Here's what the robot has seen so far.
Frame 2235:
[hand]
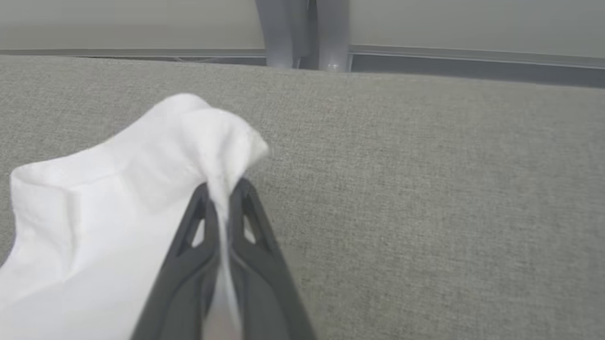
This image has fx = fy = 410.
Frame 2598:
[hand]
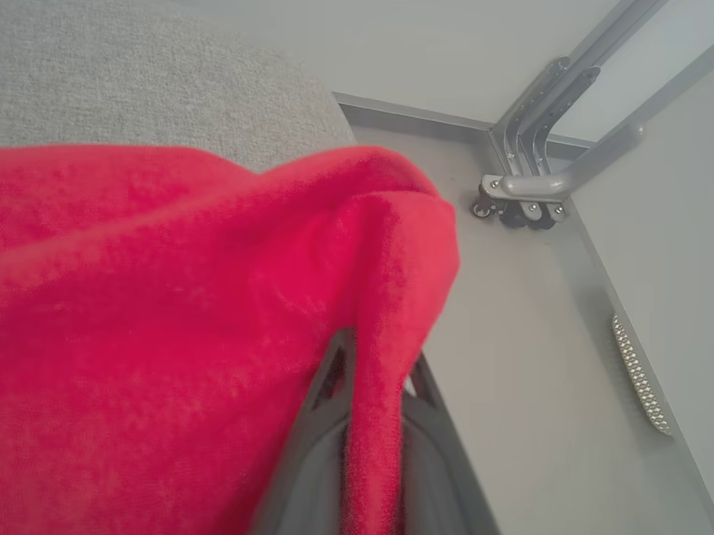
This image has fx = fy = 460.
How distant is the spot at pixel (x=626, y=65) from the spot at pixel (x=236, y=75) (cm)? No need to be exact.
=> 63 cm
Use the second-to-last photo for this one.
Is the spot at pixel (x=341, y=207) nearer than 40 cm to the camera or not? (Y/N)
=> Y
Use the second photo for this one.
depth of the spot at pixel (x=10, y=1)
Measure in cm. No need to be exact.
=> 21 cm
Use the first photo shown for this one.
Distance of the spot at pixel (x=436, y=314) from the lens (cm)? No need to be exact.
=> 19 cm
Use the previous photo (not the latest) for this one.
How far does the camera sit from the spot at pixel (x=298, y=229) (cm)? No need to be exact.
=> 21 cm
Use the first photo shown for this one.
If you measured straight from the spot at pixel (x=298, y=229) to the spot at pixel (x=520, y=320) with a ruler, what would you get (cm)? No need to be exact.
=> 9 cm
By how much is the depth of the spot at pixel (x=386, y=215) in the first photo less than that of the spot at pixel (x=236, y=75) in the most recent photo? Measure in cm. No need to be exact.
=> 4 cm
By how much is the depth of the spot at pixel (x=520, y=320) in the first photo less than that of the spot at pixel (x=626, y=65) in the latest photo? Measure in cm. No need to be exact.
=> 46 cm
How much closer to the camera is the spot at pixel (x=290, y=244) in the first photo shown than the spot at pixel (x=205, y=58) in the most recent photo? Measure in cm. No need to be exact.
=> 4 cm
